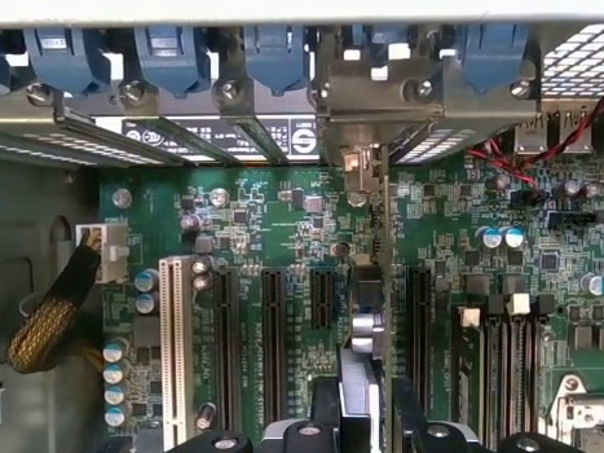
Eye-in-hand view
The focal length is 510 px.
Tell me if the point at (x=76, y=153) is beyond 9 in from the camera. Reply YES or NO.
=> NO
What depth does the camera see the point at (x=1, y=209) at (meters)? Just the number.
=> 0.169
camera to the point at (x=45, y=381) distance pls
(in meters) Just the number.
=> 0.192
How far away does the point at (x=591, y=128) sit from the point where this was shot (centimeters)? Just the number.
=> 20.0
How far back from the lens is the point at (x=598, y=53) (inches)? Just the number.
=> 4.9
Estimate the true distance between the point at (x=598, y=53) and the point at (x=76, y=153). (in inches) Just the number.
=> 6.1
